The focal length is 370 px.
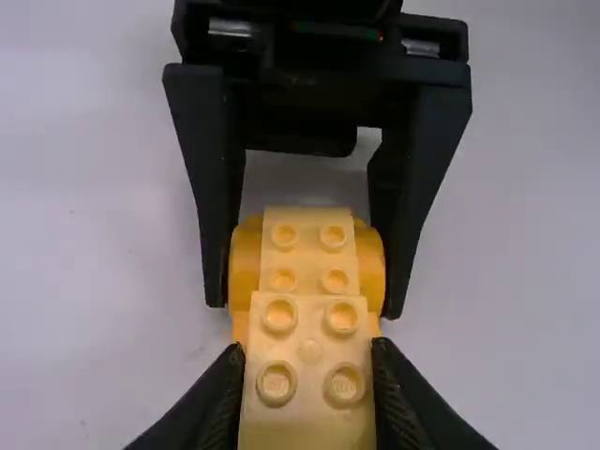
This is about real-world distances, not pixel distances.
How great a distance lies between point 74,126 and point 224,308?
0.441 ft

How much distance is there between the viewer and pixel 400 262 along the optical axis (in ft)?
0.41

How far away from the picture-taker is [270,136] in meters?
0.16

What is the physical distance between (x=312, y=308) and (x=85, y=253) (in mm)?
116

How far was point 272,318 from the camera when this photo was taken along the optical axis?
0.09m

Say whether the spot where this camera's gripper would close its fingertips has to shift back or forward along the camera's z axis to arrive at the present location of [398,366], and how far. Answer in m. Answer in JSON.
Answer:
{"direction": "back", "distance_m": 0.019}

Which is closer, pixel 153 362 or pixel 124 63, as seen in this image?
pixel 153 362

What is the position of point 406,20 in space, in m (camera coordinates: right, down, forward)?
(0.033, -0.069, 0.121)

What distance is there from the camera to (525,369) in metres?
0.15

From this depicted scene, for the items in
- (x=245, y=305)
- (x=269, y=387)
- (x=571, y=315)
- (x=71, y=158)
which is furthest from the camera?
(x=71, y=158)

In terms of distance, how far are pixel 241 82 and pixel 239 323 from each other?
81mm

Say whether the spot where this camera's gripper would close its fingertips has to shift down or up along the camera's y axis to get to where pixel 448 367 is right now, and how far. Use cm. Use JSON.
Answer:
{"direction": "down", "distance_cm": 2.1}

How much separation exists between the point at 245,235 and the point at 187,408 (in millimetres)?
67

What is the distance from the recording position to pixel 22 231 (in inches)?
6.33

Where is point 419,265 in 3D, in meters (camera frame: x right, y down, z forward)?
(0.051, 0.017, 0.167)

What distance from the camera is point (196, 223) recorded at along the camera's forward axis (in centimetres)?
16.9

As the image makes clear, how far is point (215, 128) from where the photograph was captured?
0.11 m

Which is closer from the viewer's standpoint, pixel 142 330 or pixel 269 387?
pixel 269 387

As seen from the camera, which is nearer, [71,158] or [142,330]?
[142,330]

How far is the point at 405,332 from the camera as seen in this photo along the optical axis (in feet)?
0.49

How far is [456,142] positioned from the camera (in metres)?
0.12

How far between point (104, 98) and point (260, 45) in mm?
135

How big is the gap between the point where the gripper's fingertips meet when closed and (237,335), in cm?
2.6

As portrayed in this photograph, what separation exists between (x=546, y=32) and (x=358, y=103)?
24.1 cm

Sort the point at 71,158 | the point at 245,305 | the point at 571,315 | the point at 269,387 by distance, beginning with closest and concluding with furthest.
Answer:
1. the point at 269,387
2. the point at 245,305
3. the point at 571,315
4. the point at 71,158

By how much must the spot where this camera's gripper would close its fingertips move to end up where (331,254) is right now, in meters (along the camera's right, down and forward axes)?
(0.007, -0.026, 0.020)

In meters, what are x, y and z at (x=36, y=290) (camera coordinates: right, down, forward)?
(-0.111, 0.025, 0.148)
